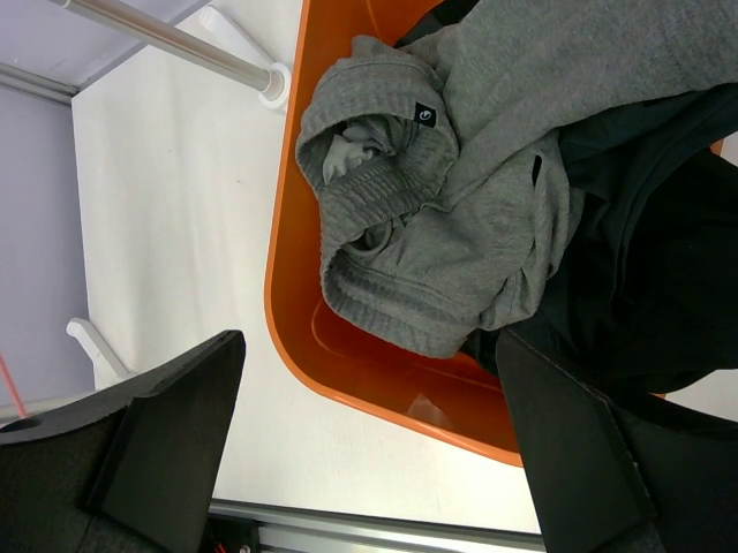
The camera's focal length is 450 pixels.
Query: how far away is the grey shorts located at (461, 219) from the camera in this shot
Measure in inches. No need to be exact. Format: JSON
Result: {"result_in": 13}
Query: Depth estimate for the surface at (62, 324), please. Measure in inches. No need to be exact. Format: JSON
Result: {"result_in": 31}
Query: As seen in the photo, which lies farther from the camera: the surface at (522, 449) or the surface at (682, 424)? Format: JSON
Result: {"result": "surface at (522, 449)"}
